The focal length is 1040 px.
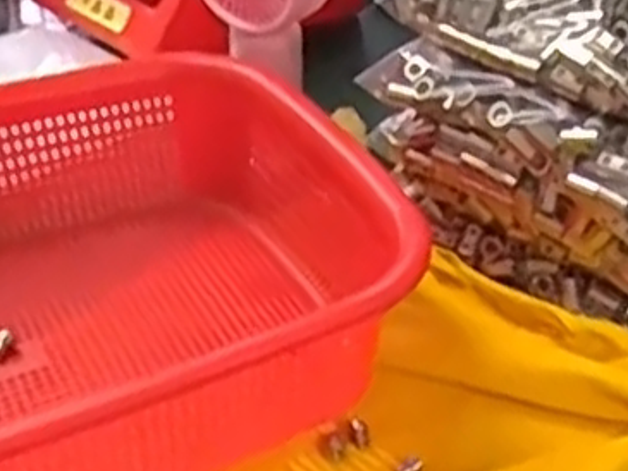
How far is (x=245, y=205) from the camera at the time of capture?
491 millimetres

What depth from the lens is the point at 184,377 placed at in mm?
316

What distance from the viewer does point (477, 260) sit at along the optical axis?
1.486 ft

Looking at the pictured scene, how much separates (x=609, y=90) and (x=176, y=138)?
213mm

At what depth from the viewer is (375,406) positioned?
1.319 ft

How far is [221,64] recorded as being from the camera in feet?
1.576

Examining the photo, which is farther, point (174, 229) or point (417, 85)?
point (174, 229)

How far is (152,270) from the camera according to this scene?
1.534 feet

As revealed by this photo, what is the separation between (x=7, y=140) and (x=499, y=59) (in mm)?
216

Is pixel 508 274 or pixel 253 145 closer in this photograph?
pixel 508 274

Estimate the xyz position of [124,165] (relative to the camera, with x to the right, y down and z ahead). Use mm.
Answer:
(-87, -32, 496)

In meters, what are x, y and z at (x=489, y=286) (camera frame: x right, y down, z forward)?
(0.076, 0.022, 0.445)

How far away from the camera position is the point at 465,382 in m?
0.406

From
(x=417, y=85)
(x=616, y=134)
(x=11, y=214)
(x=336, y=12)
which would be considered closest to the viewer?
(x=616, y=134)

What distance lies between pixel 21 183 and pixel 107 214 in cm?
4.0

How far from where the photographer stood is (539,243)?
1.399 ft

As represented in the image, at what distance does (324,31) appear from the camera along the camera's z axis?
0.662m

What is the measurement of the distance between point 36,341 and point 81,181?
97 millimetres

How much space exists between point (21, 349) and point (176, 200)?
0.113 metres

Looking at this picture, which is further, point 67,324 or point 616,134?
point 67,324

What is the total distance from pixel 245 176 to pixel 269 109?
33 mm

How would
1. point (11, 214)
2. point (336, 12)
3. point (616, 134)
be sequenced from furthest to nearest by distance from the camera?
1. point (336, 12)
2. point (11, 214)
3. point (616, 134)

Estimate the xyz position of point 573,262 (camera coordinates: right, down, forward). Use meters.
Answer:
(0.108, 0.011, 0.426)
